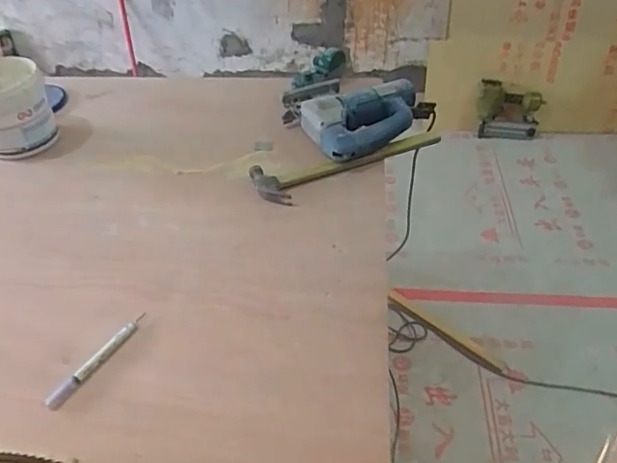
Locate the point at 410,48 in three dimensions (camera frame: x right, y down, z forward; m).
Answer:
(0.486, -0.869, 2.424)

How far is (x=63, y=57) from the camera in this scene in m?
2.25

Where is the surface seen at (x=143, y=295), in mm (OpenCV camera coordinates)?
(-242, 94, 754)

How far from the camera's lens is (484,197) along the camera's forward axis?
2.01 meters

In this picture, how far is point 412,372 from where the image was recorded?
147.4 cm

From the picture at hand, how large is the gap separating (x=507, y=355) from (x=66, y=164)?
1.28 metres

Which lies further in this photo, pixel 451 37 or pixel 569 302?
pixel 451 37

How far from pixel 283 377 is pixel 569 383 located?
1.13 m

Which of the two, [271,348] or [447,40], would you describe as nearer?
[271,348]

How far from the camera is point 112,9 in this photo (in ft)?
6.85

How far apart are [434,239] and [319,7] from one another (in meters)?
1.32

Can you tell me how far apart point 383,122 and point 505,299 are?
0.96m

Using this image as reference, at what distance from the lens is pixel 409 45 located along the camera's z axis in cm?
241.7

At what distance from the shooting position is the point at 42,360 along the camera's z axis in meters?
0.68

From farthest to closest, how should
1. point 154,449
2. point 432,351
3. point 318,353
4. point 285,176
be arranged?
point 432,351, point 285,176, point 318,353, point 154,449

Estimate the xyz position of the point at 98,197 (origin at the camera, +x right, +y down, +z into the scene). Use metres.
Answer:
(-0.377, -0.061, 0.924)

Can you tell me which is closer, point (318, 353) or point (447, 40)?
point (318, 353)

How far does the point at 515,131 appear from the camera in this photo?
90.18 inches

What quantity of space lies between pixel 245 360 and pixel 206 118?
57.4 cm

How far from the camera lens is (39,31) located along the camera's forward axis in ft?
7.01

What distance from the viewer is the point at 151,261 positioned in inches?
31.62

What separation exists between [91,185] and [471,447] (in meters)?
1.10

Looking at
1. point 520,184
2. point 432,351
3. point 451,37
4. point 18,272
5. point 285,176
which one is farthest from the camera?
point 451,37
